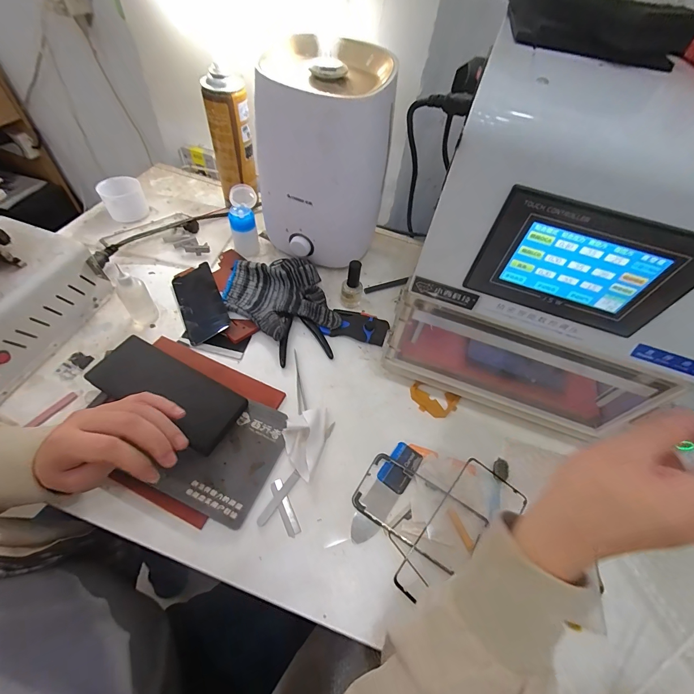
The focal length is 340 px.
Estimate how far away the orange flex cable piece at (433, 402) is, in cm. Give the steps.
Endpoints: (409, 392), (457, 407)
Real size ≈ 6.7 cm
Size in pixels = √((457 − 409)² + (407 − 392)²) = 50 px
Depth = focal length × real size / size in pixels = 340 × 6.7 / 50 = 45.6 cm
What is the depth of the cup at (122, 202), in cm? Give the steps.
Endpoints: (114, 176), (134, 223)
Real size ≈ 8.9 cm
Size in pixels = √((134 − 114)² + (223 − 176)²) = 51 px
Depth = focal length × real size / size in pixels = 340 × 8.9 / 51 = 59.3 cm
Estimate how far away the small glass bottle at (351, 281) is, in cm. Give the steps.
Endpoints: (355, 260), (350, 308)
Real size ≈ 7.4 cm
Size in pixels = √((355 − 350)² + (308 − 260)²) = 48 px
Depth = focal length × real size / size in pixels = 340 × 7.4 / 48 = 52.4 cm
